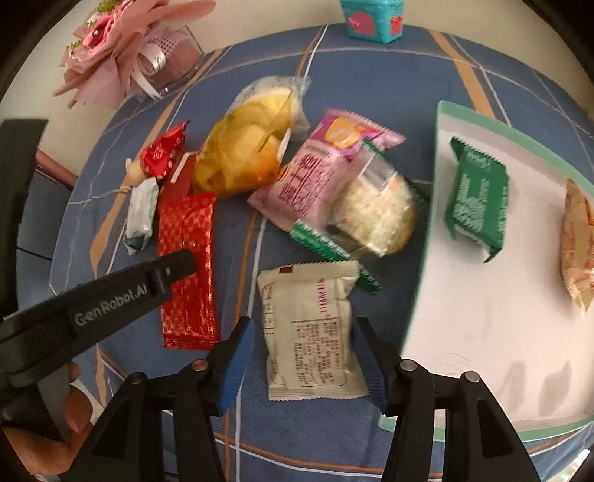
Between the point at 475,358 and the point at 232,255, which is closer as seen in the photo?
the point at 475,358

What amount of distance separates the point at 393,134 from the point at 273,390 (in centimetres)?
19.3

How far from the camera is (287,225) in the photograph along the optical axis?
0.143 m

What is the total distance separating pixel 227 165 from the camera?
125 millimetres

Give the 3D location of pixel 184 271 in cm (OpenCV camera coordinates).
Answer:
(-7.6, 0.7, 13.5)

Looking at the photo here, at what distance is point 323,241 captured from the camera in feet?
0.396

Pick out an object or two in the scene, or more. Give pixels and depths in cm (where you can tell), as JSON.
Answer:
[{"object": "teal box", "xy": [371, 18]}, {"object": "orange packet", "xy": [577, 255]}, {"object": "pink packet", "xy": [316, 174], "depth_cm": 12.8}, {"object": "green packet", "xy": [476, 204], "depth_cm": 10.4}, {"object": "clear cracker packet", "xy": [375, 215]}, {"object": "pink flower vase", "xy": [130, 55]}]

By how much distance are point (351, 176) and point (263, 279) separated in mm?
83

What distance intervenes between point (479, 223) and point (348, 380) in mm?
121

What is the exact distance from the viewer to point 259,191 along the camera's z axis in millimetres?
148

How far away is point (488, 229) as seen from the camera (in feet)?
0.325

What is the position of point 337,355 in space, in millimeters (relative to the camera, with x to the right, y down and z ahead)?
(21, 53, 120)

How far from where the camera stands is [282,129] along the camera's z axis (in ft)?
0.410

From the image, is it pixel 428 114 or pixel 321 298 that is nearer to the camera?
pixel 321 298

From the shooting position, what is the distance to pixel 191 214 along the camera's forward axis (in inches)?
6.14

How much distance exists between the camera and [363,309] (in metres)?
0.136

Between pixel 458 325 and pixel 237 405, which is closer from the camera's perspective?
pixel 458 325

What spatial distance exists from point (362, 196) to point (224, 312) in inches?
4.84
